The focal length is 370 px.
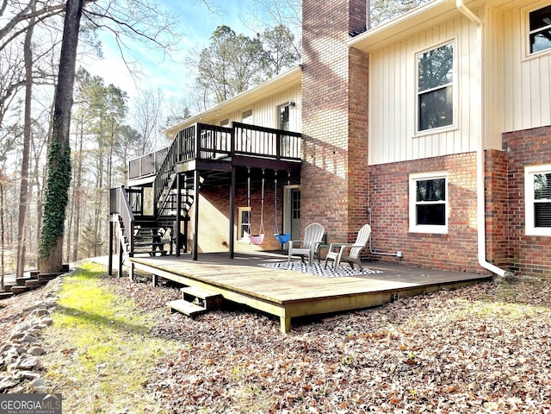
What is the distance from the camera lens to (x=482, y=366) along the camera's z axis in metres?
3.13

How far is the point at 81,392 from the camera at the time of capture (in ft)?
10.8

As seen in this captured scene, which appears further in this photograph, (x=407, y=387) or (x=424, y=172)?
(x=424, y=172)

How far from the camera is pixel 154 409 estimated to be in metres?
2.96

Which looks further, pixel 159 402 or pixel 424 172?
pixel 424 172

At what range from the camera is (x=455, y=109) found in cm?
723

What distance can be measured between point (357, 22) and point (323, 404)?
8.69 m

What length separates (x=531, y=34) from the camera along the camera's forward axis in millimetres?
6578

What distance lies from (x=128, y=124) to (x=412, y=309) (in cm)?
2661

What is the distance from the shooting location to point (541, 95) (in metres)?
6.35

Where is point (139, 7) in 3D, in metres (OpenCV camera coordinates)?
(-4.92, -7.18, 13.34)

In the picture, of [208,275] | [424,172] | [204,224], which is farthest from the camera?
[204,224]

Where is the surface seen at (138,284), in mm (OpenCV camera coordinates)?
(-3237, 1816, 8727)

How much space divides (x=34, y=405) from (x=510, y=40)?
28.9 ft

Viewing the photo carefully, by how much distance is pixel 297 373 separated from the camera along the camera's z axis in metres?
3.33

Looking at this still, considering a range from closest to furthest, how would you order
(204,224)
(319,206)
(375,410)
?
(375,410), (319,206), (204,224)

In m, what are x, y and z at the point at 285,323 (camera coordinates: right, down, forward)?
(0.12, 1.36, 4.36)

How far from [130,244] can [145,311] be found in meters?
3.48

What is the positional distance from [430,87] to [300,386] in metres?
6.87

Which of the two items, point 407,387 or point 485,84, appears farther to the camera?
point 485,84

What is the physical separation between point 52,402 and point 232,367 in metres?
1.56

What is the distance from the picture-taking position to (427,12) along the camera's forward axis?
7.16m

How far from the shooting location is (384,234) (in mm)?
8531
